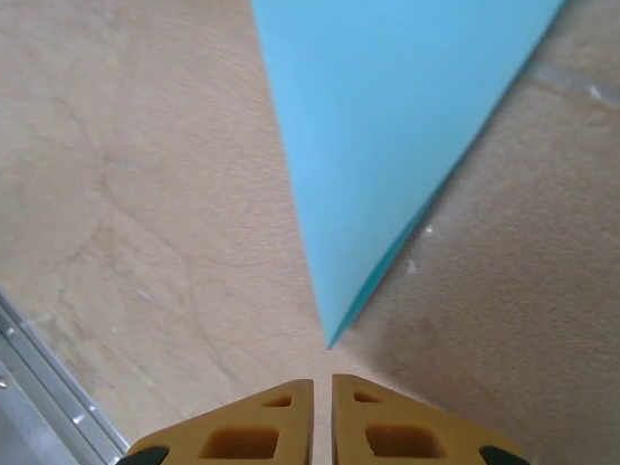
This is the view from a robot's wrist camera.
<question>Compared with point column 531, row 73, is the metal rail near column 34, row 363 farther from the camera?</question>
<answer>yes</answer>
